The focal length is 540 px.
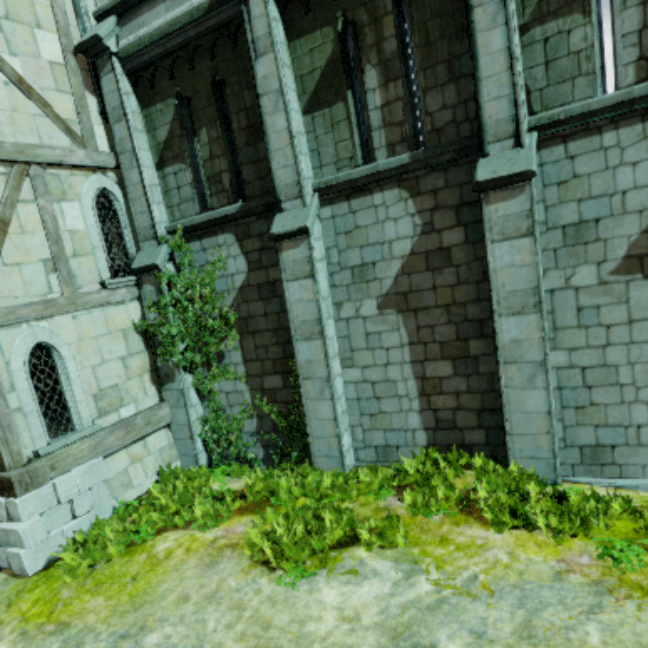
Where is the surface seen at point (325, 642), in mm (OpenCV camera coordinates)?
(20, 3707, 5836)

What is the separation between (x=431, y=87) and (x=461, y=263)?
2853mm

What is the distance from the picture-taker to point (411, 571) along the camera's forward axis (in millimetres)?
6635

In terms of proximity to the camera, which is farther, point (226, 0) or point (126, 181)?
point (126, 181)

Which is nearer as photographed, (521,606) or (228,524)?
(521,606)

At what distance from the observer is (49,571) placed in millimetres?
8601

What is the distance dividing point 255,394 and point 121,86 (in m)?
7.00

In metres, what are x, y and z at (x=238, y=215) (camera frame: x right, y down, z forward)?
(-1.78, -2.16, 11.22)

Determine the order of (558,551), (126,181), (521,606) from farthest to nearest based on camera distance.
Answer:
(126,181), (558,551), (521,606)

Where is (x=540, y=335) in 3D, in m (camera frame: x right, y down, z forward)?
(3.27, 0.24, 8.50)

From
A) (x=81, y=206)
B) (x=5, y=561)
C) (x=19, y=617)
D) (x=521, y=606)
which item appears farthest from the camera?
(x=81, y=206)

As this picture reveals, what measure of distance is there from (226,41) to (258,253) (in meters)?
3.95

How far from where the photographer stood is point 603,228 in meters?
8.51

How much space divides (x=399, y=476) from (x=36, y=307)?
7298 mm

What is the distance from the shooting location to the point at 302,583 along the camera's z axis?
692 cm

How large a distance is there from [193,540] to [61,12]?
10732mm

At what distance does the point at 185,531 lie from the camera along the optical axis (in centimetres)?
886

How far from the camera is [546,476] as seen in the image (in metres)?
8.64

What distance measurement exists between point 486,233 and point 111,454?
323 inches

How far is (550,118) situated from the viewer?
8597 millimetres

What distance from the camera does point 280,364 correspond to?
11195 mm

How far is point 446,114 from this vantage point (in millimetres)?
9362

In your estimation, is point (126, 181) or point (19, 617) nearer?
point (19, 617)
